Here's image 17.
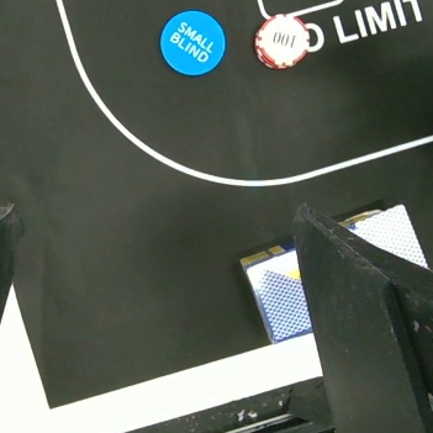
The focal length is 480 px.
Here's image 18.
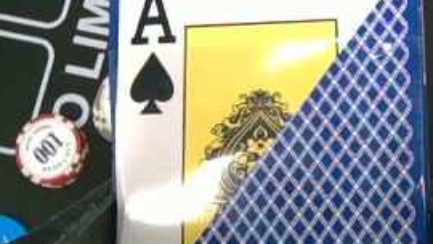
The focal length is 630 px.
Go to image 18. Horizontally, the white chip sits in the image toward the left.
